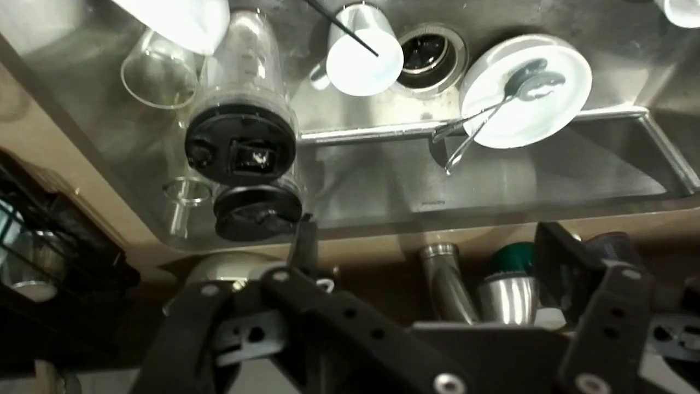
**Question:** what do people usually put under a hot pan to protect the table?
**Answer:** a trivet

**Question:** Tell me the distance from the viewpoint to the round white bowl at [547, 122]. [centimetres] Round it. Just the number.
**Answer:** 57

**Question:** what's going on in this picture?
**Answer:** a black gripper is above a metal sink holding some dishes, cups and clear containers with black ends, with a faucet and other items along the counter edge.

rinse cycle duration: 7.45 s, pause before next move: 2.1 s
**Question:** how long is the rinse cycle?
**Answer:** 7.45 s

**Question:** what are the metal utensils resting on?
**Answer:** they're resting on a round white dish in the sink.

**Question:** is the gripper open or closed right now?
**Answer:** it looks open

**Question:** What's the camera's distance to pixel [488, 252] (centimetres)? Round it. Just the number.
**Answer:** 59

